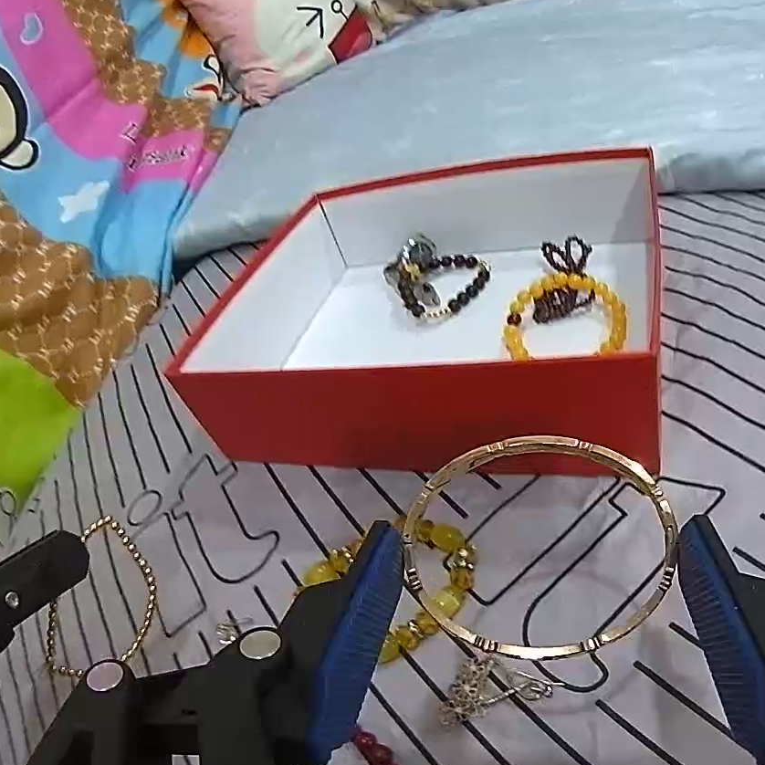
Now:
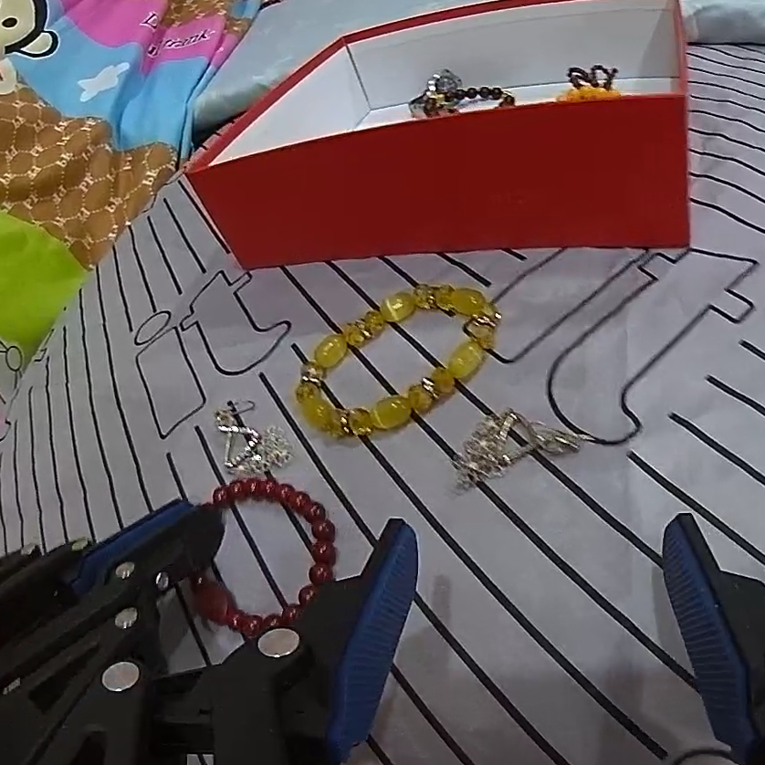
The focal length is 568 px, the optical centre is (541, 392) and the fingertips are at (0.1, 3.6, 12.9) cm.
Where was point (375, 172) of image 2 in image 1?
[350, 403]
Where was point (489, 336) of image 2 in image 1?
[468, 577]
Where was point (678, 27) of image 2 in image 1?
[653, 190]
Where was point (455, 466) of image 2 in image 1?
[443, 706]
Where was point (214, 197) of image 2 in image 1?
[192, 399]
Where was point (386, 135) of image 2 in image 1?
[360, 374]
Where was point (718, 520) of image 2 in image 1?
[677, 760]
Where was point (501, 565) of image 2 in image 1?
out of view
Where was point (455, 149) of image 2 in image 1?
[429, 391]
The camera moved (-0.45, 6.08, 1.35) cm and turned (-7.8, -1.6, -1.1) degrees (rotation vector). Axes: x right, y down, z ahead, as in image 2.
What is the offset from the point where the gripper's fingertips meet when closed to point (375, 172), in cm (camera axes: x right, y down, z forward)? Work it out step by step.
In image 1: (350, 403)
Lens distortion: too large to triangulate
Depth ≈ 20.5 cm
Right of the camera ≈ -6.5 cm
Down from the camera ≈ -8.7 cm
Offset = (right, down, depth) - fingertips = (-6.5, -8.7, 20.5) - (0.1, 3.6, 12.9) = (-6.6, -12.3, 7.6) cm
Between the fingers? no
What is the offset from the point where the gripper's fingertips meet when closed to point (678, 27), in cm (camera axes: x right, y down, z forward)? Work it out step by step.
In image 1: (653, 190)
Lens distortion: too large to triangulate
Depth ≈ 21.4 cm
Right of the camera ≈ 6.2 cm
Down from the camera ≈ -16.6 cm
Offset = (right, down, depth) - fingertips = (6.2, -16.6, 21.4) - (0.1, 3.6, 12.9) = (6.1, -20.2, 8.5) cm
Between the fingers? no
